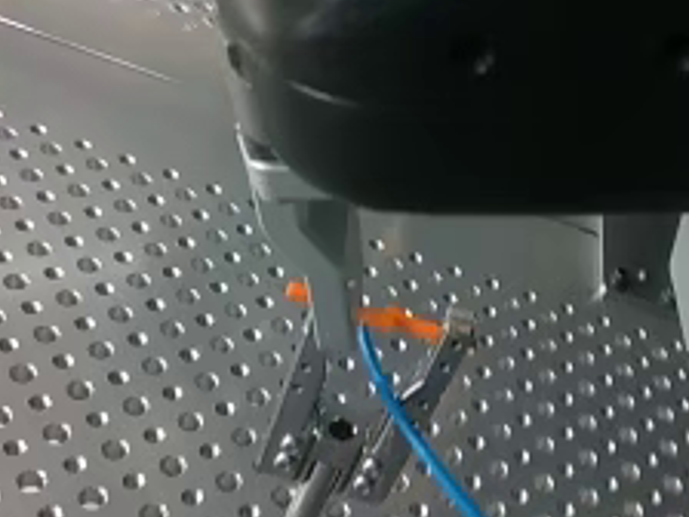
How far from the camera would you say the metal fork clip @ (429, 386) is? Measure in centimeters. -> about 19.2 cm
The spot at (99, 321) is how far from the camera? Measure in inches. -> about 14.7 in
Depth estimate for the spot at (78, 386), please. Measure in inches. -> about 13.9 in
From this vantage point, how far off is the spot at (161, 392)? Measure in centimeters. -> about 35.7 cm
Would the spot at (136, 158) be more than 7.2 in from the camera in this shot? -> yes
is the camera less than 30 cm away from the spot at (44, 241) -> no
